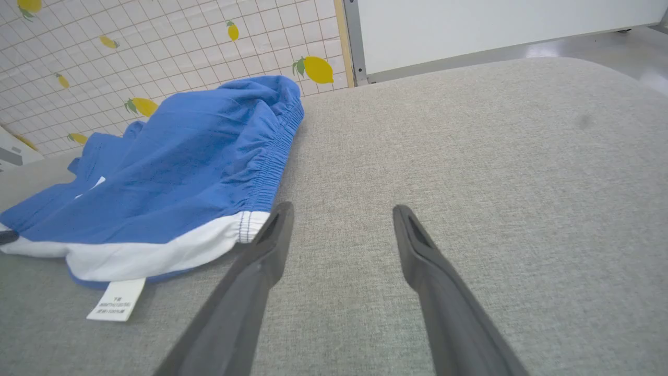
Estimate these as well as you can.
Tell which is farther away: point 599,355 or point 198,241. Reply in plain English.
Of point 599,355 and point 198,241, the one with the larger depth is point 198,241.
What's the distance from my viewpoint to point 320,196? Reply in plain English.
Relative to the camera, point 320,196 sits at a depth of 20.1 cm.
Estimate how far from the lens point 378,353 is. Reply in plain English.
Point 378,353 lies at roughly 12.7 cm from the camera.
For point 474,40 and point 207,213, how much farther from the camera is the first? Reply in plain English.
Subtracting the depth of point 207,213 from that of point 474,40 gives 73.4 cm.
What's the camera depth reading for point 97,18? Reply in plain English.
The depth of point 97,18 is 65.5 cm.
